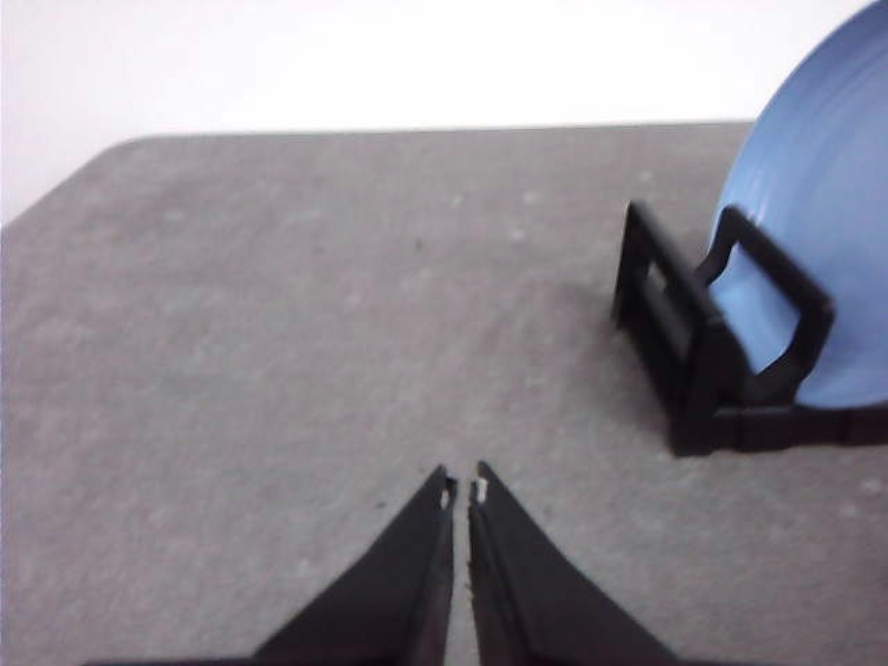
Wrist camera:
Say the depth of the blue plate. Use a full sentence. Along the camera's viewing axis, the blue plate is 13.8 inches out.
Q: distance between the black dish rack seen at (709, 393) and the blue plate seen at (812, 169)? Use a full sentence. The Euclidean distance from the black dish rack seen at (709, 393) to the blue plate seen at (812, 169) measures 6.4 inches.
